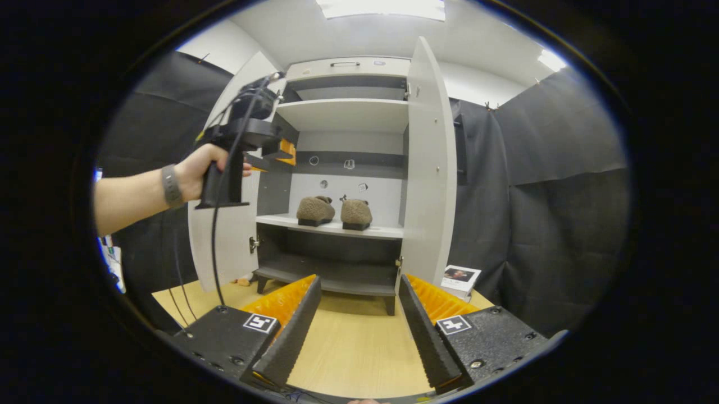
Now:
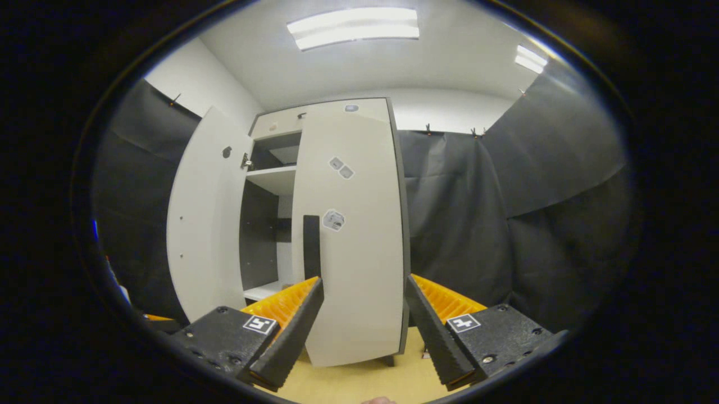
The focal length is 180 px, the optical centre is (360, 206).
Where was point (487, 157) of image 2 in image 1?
[497, 128]
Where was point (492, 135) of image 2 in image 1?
[504, 111]
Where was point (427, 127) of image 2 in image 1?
hidden
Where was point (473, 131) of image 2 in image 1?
[487, 104]
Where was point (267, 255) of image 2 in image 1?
[281, 184]
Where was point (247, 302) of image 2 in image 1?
[258, 226]
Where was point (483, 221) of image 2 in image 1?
[487, 184]
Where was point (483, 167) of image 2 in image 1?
[492, 136]
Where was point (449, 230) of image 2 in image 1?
hidden
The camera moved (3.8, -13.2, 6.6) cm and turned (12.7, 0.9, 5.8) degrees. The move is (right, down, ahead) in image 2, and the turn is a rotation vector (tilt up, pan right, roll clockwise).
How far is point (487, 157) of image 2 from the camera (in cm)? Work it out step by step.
Match in image 1: (497, 128)
Lens distortion: too large to triangulate
Depth ≈ 95.9 cm
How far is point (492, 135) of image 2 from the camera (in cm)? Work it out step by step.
Match in image 1: (504, 111)
Lens distortion: too large to triangulate
Depth ≈ 88.8 cm
